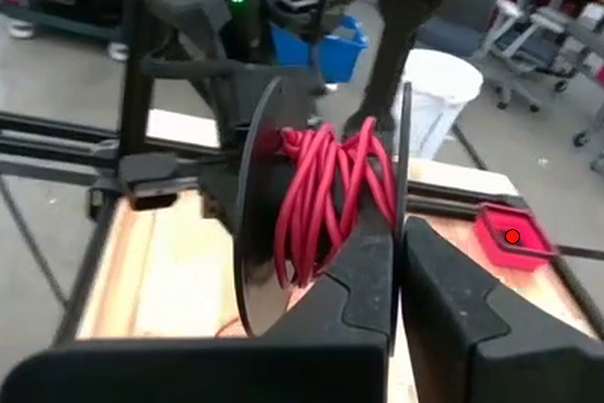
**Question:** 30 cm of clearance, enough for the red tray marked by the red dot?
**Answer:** yep

